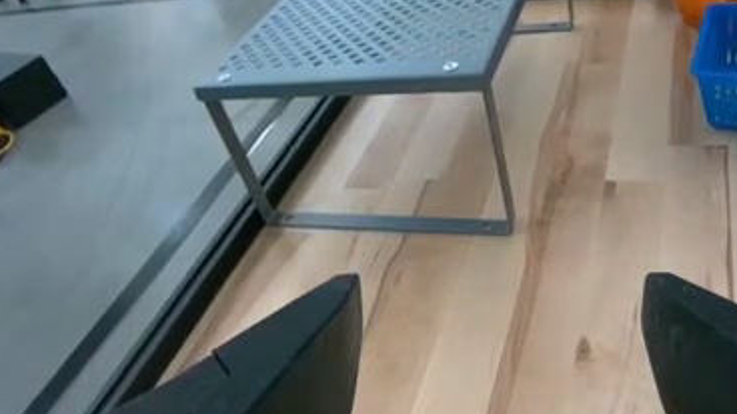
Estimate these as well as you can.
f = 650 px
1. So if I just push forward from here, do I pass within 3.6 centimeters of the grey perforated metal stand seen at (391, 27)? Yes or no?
no
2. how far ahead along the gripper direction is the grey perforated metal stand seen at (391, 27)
14.8 inches
